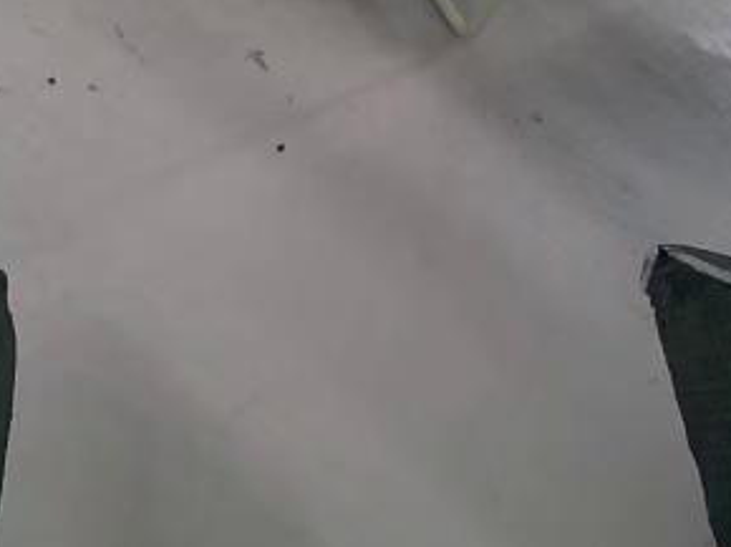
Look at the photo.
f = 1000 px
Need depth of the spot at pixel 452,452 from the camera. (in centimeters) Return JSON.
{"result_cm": 20.0}

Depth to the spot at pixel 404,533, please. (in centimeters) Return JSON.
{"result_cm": 18.3}

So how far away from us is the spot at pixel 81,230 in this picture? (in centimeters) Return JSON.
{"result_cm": 19.7}

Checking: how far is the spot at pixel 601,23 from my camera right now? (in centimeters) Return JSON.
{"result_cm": 36.5}

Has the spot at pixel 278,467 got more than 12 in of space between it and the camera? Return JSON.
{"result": false}

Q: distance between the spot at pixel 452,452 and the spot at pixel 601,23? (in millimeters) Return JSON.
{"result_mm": 217}

